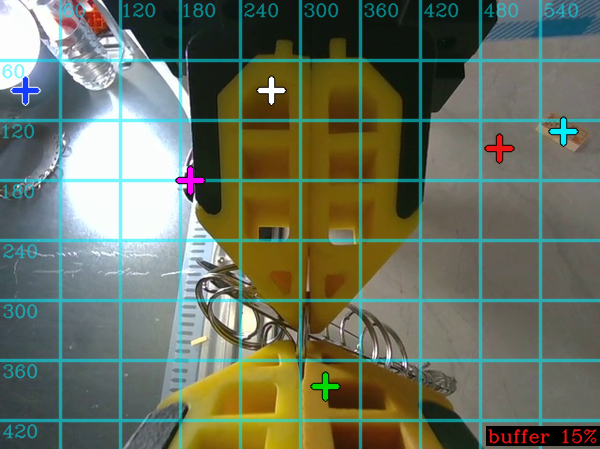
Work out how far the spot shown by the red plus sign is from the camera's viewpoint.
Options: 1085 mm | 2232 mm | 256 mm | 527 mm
527 mm
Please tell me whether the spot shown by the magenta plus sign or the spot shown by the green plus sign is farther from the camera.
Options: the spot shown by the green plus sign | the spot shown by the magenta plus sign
the spot shown by the magenta plus sign
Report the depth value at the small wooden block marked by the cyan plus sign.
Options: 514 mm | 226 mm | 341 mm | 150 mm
514 mm
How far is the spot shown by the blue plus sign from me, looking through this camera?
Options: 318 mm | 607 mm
607 mm
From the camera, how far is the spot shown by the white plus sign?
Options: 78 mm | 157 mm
78 mm
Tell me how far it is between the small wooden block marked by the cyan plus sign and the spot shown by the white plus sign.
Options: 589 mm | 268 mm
589 mm
